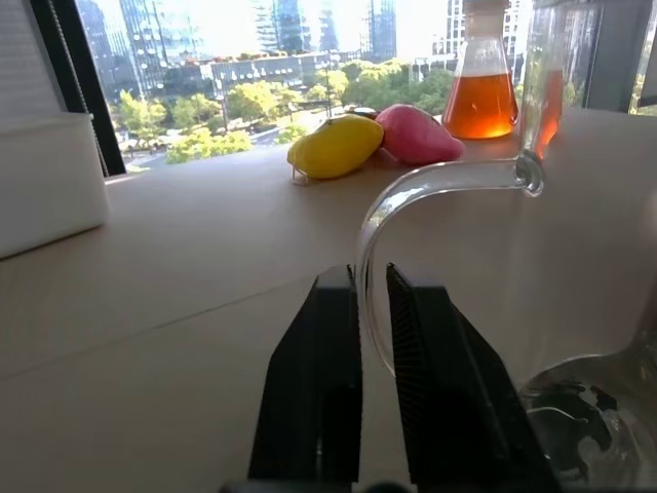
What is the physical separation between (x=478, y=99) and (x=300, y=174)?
0.820 feet

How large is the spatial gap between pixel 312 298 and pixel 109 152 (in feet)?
2.739

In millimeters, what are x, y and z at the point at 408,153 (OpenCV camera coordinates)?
(86, -104, 443)

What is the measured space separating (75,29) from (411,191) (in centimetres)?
82.6

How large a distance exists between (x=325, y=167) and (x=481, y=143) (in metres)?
0.252

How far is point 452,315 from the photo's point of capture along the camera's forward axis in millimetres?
73

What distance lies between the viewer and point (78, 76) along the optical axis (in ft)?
2.297

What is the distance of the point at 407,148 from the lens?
0.441 metres

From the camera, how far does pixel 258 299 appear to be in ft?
0.818

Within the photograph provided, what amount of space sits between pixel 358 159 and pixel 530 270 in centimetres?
25.7

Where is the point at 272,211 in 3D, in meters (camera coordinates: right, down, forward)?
(-0.058, -0.037, 0.407)

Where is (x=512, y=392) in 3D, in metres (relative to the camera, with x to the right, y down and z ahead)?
(0.029, 0.023, 0.064)

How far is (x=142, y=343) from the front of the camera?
0.714ft

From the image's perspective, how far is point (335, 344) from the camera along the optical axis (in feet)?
0.221

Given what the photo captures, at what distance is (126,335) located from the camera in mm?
226

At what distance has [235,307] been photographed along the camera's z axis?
24.3cm

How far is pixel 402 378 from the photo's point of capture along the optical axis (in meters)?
0.078
